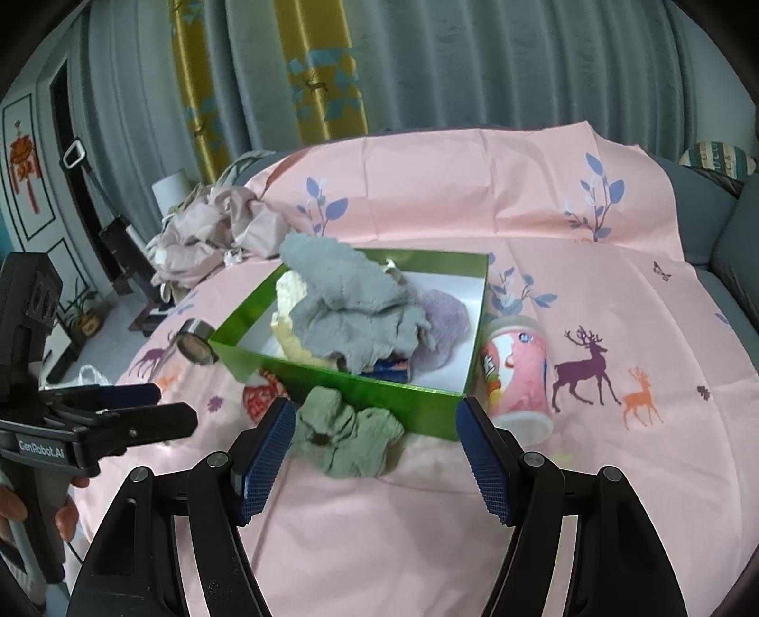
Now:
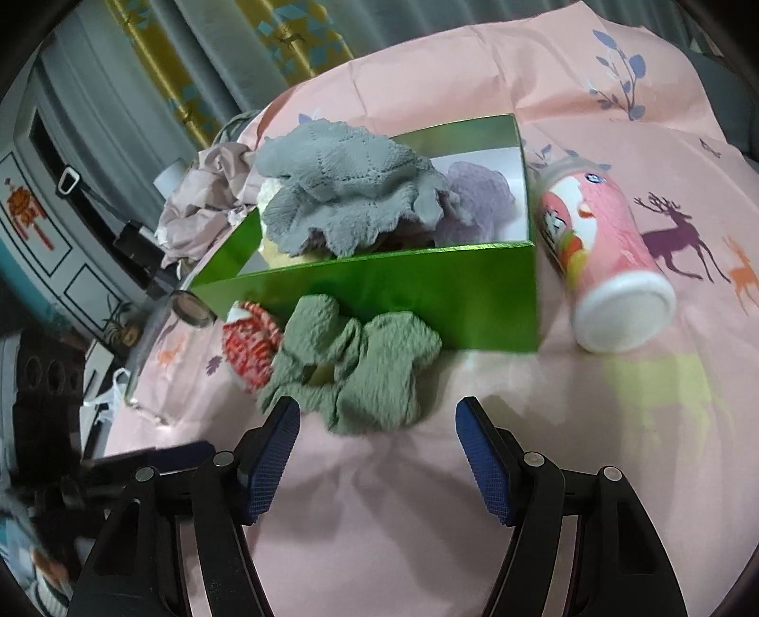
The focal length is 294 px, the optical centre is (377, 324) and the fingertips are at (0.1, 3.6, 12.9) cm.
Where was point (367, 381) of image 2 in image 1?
[358, 449]
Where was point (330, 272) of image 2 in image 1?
[341, 377]
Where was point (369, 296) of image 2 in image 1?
[360, 392]
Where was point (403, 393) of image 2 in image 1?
[379, 458]
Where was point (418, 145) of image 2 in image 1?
[406, 258]
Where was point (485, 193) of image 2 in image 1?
[450, 327]
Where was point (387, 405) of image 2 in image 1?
[368, 464]
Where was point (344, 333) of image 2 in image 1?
[345, 417]
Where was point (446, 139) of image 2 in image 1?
[429, 260]
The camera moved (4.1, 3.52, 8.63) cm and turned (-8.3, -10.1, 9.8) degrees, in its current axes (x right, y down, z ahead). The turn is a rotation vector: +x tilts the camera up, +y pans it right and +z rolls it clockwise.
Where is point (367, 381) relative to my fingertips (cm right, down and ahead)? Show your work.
In image 1: (358, 449)
Lens distortion: small
Corrected for the turn = (358, 449) rotated by (8.3, 10.1, -9.8) degrees = (427, 399)
Parallax in x = 427 − 367 = 60 px
Pixels from centre = 427 − 377 = 50 px
Depth = (focal length × move right − pixels from centre × move ahead) ÷ parallax = (294 × 4.1 − 50 × 8.63) ÷ 60 = (1205.4 − 431.5) ÷ 60 = 773.9 ÷ 60 = 12.9 cm
Right of the camera = (x − centre x) × depth ÷ focal length = (367 − 377) × 12.9 ÷ 294 = -0.4 cm
Down from the camera = (y − centre y) × depth ÷ focal length = (381 − 324) × 12.9 ÷ 294 = 2.5 cm
Offset = (right, down, depth) − fingertips = (-0.4, 2.5, 12.9) − (0.1, 3.6, 12.9) = (-0.5, -1.1, 0.0) cm
Between the fingers? maybe
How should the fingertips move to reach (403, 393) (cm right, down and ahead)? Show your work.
In image 1: (379, 458)
Lens distortion: small
Corrected for the turn = (379, 458) rotated by (8.3, 10.1, -9.8) degrees = (449, 405)
Parallax in x = 449 − 403 = 46 px
Pixels from centre = 449 − 377 = 72 px
Depth = (focal length × move right − pixels from centre × move ahead) ÷ parallax = (294 × 4.1 − 72 × 8.63) ÷ 46 = (1205.4 − 621.36) ÷ 46 = 584.04 ÷ 46 = 12.7 cm
Right of the camera = (x − centre x) × depth ÷ focal length = (403 − 377) × 12.7 ÷ 294 = 1.1 cm
Down from the camera = (y − centre y) × depth ÷ focal length = (393 − 324) × 12.7 ÷ 294 = 3.0 cm
Offset = (right, down, depth) − fingertips = (1.1, 3.0, 12.7) − (0.1, 3.6, 12.9) = (1.0, -0.6, -0.2) cm
Between the fingers? yes
